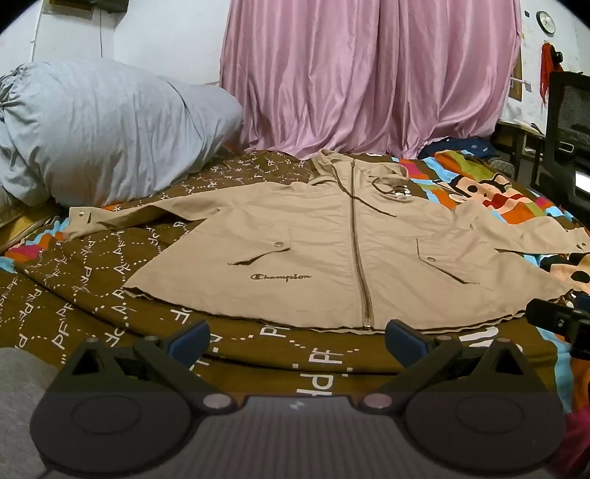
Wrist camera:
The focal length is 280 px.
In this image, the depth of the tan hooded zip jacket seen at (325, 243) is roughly 454 mm.
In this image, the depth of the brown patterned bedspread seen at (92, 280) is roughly 332 mm.
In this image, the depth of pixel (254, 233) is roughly 475 mm.
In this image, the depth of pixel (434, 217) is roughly 584 mm.
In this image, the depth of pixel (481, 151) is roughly 1129 mm.
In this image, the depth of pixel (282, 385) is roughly 209 mm.
